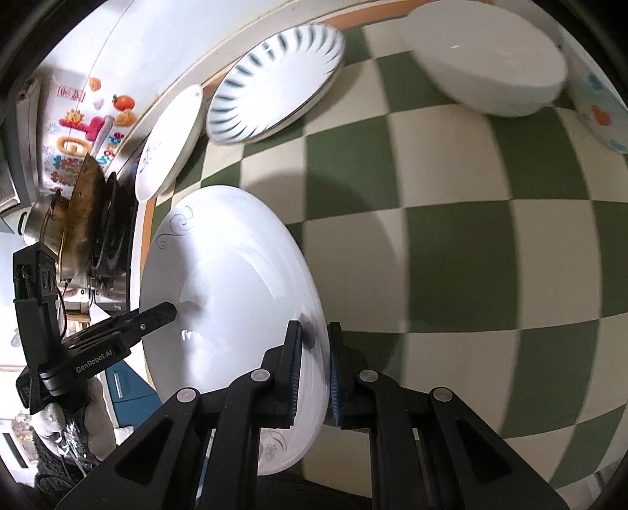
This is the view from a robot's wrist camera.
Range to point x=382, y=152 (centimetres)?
15 cm
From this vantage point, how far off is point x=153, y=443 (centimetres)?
4 cm
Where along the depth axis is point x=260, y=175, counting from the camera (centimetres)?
21 cm
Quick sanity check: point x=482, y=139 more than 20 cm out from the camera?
no
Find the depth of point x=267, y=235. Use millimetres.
125 mm
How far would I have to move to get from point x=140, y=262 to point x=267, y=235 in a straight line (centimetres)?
35 cm
